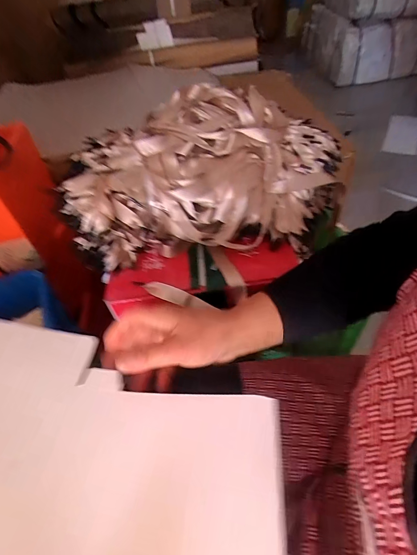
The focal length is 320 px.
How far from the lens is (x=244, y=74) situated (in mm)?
1135

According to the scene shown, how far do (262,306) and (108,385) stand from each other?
6.50 inches

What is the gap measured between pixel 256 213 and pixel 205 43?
0.863 m

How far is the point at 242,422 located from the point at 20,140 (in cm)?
66.1

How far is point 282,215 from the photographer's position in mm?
459

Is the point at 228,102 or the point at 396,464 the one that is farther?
the point at 228,102

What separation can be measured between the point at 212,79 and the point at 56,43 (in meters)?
0.632

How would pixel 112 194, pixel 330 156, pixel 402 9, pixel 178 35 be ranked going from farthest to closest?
pixel 402 9 → pixel 178 35 → pixel 330 156 → pixel 112 194

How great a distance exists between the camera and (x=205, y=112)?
18.55 inches

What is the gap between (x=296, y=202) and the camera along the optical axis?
18.92 inches

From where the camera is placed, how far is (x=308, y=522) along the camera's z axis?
0.933ft

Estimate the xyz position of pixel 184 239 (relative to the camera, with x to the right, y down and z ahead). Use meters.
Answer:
(-0.036, -0.056, 0.474)

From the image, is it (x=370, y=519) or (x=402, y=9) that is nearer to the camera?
(x=370, y=519)

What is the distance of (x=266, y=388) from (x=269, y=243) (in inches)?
8.02

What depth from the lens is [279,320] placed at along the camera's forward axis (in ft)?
1.004

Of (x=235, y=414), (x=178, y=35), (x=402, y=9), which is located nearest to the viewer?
(x=235, y=414)

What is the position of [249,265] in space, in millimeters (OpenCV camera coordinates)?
(61, -17, 468)

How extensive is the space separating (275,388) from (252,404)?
3.56 inches

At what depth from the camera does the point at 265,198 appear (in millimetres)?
464

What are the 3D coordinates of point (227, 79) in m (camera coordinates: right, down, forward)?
(0.068, -0.715, 1.144)

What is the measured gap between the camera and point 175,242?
0.478 meters

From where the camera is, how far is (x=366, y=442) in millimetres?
180
